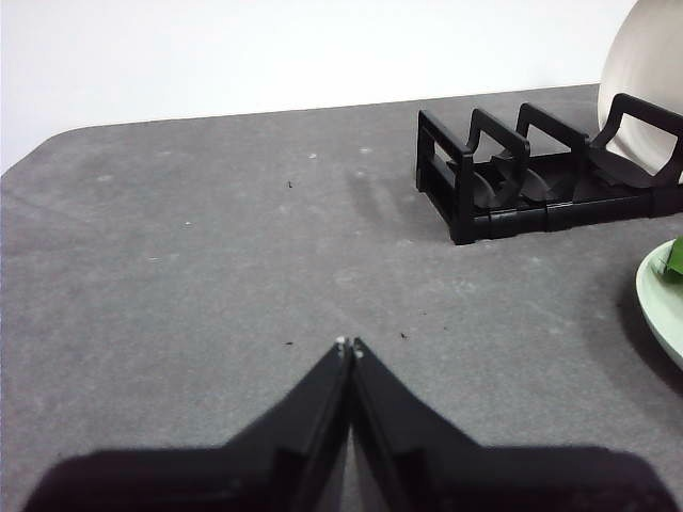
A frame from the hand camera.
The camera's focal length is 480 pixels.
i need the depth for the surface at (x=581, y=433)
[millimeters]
About 242 millimeters.
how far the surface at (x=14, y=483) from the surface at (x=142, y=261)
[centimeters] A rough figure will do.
About 19 centimeters.
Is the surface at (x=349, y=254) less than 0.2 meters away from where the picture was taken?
No.
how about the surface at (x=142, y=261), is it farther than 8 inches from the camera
Yes.
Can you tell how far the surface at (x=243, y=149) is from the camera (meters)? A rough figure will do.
About 0.60 meters.
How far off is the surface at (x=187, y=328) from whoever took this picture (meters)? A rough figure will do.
About 0.32 meters.
